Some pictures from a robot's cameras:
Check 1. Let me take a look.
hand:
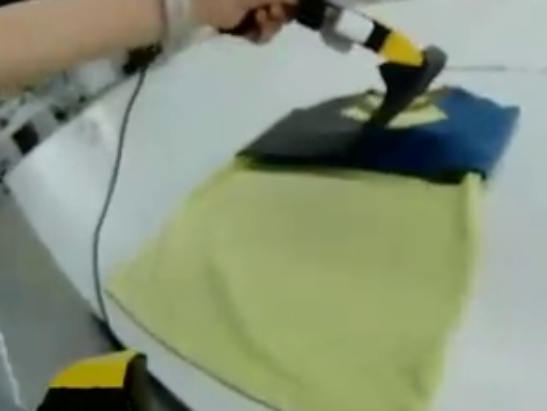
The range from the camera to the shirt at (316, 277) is 32.0 cm.
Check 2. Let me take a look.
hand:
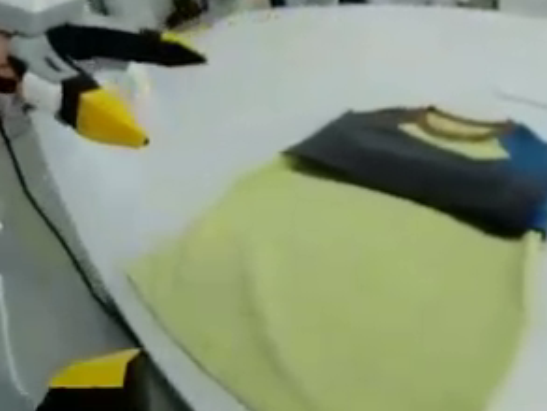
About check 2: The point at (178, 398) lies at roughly 28.8 cm from the camera.
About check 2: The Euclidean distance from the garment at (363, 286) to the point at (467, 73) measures 49.8 cm.
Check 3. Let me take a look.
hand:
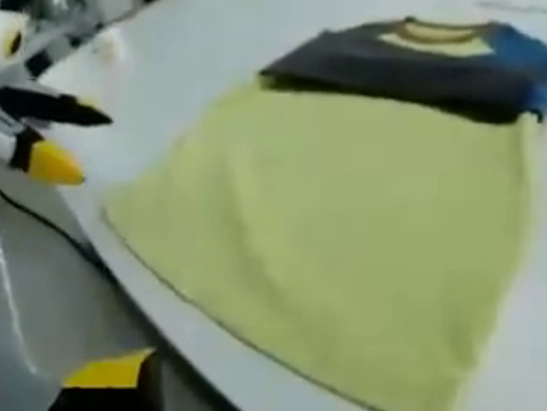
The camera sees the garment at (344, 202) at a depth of 27.9 cm.
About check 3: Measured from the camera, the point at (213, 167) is 37.8 cm away.
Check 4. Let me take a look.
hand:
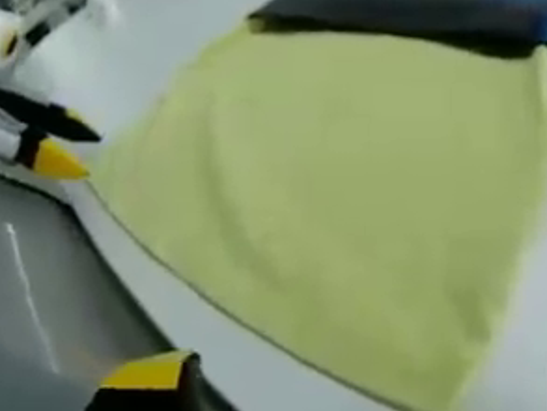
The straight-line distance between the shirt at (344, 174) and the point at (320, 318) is 8.7 cm.
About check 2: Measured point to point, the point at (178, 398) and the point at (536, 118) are 53.7 cm apart.
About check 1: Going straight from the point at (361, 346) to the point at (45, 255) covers 57.0 cm.
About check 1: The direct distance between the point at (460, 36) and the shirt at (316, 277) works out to 61.2 cm.
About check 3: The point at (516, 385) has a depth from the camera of 14.7 cm.
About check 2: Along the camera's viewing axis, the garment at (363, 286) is 31.7 cm out.
